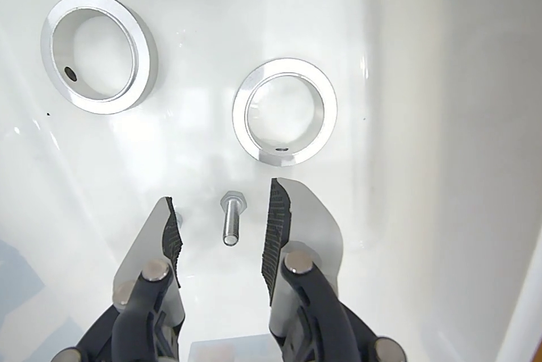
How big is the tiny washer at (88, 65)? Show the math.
True size: about 5.0 cm
Endpoints: (64, 97), (129, 11)
Size in pixels = sqrt((129 - 64)^2 + (97 - 11)^2) = 108 px
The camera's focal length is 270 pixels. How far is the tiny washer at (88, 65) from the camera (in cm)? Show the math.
Depth = focal length * true size / size in pixels = 270 * 5.0 / 108 = 12.5 cm
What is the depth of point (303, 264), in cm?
8.6
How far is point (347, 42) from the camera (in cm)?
12.6
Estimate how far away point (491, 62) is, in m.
0.102
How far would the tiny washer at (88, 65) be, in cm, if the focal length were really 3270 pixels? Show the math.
Depth = focal length * true size / size in pixels = 3270 * 5.0 / 108 = 151.4 cm
